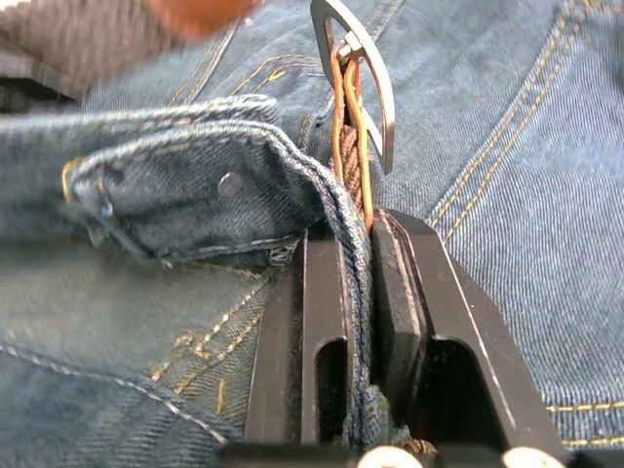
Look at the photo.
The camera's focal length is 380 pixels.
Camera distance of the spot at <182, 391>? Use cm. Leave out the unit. 8.7
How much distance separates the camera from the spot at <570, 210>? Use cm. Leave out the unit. 10.0
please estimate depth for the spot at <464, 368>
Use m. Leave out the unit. 0.058
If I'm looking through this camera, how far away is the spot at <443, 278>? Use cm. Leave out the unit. 6.8
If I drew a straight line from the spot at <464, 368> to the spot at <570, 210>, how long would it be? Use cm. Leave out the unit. 6.7
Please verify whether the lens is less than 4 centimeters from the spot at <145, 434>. no
